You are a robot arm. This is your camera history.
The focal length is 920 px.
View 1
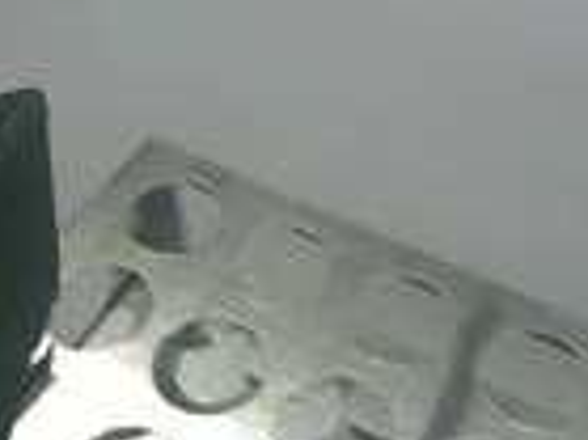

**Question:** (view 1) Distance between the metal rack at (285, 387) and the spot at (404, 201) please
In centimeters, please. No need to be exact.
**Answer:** Around 13 cm, point to point.

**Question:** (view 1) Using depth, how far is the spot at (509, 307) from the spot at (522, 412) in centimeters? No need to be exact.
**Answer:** Somewhere around 2 cm.

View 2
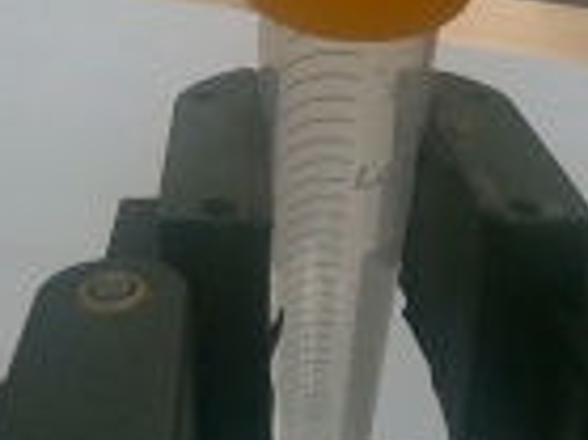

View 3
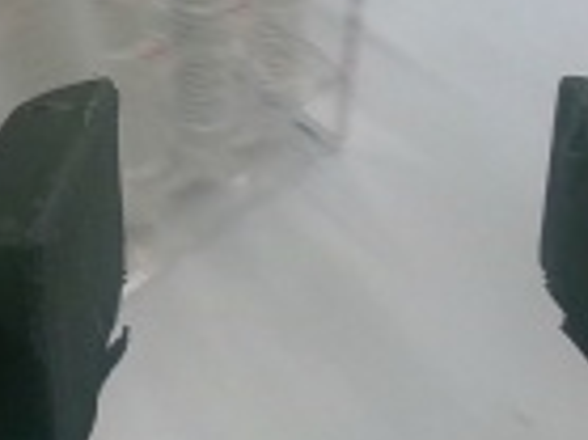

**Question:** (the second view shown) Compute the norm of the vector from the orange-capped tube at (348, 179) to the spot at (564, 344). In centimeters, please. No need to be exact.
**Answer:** It comes to 2 cm.

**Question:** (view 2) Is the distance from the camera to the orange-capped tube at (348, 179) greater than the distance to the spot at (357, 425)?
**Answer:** No.

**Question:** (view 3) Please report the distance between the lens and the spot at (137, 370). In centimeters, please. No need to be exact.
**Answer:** Close to 22 cm.

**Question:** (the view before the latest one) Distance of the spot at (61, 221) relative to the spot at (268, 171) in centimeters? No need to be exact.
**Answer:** It's about 26 cm.

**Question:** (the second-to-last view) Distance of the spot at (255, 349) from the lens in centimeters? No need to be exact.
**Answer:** Depth: 8 cm.

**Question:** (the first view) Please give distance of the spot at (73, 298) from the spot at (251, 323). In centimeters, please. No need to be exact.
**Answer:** Estimated: 3 cm.

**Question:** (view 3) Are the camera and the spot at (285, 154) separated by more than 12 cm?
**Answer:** Yes.

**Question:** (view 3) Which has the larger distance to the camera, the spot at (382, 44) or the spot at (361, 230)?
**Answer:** The spot at (382, 44) is farther.

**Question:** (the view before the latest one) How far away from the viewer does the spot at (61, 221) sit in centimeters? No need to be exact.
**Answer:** It's about 33 cm away.

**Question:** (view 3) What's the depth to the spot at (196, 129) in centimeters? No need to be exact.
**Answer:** Roughly 23 cm from the viewpoint.

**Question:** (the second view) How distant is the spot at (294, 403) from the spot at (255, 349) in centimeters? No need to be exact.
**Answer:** It comes to 4 cm.

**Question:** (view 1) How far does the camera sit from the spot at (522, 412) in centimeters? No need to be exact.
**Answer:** Roughly 14 cm from the viewpoint.

